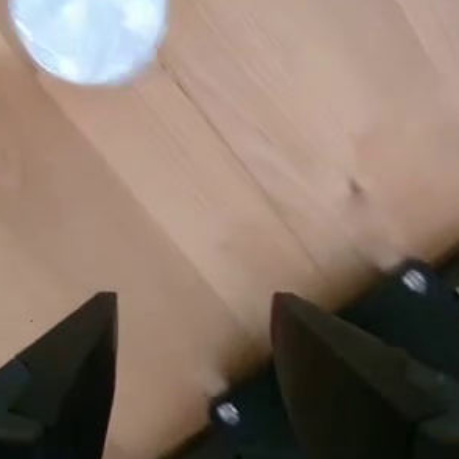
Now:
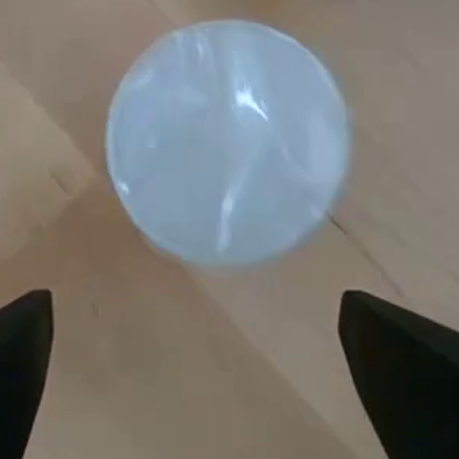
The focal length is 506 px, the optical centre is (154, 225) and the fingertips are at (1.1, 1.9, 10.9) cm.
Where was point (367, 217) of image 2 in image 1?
[205, 87]
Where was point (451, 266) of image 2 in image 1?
[262, 128]
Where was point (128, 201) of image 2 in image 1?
[28, 39]
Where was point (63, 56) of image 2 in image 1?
out of view
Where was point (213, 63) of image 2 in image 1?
out of view
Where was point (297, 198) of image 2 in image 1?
[133, 41]
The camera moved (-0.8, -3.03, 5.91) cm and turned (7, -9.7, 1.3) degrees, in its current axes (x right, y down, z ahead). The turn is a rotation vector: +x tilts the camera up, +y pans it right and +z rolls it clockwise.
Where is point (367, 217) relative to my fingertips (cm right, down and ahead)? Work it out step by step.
Match in image 1: (205, 87)
Lens distortion: small
With the camera's turn undone = (205, 87) rotated by (-7, 9.7, -1.3) degrees = (289, 146)
Shift in x = 289 - 367 = -78 px
Pixels from centre = 289 - 154 = 135 px
Depth = (focal length * move right - pixels from centre * move ahead) / shift = (506 * (-0.8) - 135 * 5.91) / (-78) = (-404.8 - 797.85) / (-78) = -1202.65 / (-78) = 15.4 cm
Right of the camera = (x - centre x) * depth / focal length = (367 - 154) * 15.4 / 506 = 6.5 cm
Down from the camera = (y - centre y) * depth / focal length = (217 - 225) * 15.4 / 506 = -0.2 cm
Offset = (right, down, depth) - fingertips = (6.5, -0.2, 15.4) - (1.1, 1.9, 10.9) = (5.4, -2.1, 4.5) cm
Would the fingertips close on that exact spot? no
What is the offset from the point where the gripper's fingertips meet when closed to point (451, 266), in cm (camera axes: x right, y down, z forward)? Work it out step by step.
Match in image 1: (262, 128)
Lens distortion: small
With the camera's turn undone = (262, 128) rotated by (-7, 9.7, -1.3) degrees = (352, 184)
Shift in x = 352 - 451 = -99 px
Pixels from centre = 352 - 154 = 198 px
Depth = (focal length * move right - pixels from centre * move ahead) / shift = (506 * (-0.8) - 198 * 5.91) / (-99) = (-404.8 - 1170.18) / (-99) = -1574.98 / (-99) = 15.9 cm
Right of the camera = (x - centre x) * depth / focal length = (451 - 154) * 15.9 / 506 = 9.3 cm
Down from the camera = (y - centre y) * depth / focal length = (266 - 225) * 15.9 / 506 = 1.3 cm
Offset = (right, down, depth) - fingertips = (9.3, 1.3, 15.9) - (1.1, 1.9, 10.9) = (8.2, -0.6, 5.0) cm
Would the fingertips close on that exact spot? no
